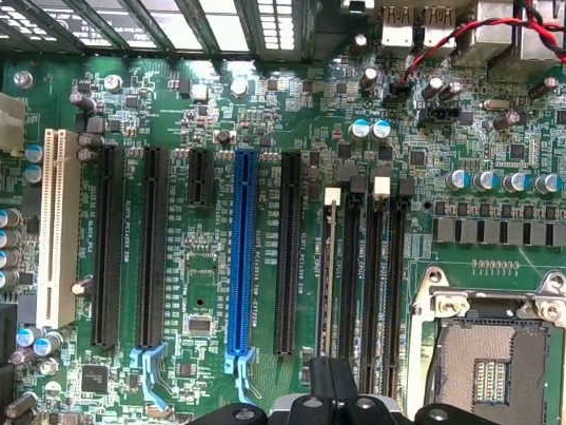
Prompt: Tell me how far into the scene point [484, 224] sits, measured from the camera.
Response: 18.3 cm

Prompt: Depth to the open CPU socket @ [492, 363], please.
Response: 18.5 cm

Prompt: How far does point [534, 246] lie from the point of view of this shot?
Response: 18.6 cm

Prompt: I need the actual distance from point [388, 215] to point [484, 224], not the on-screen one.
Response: 4.3 cm

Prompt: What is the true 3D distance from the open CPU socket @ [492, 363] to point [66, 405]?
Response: 19.8 cm

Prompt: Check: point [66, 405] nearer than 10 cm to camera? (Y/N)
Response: N

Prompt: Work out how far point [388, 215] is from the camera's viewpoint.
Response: 18.8 cm

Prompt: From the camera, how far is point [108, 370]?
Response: 19.3 cm

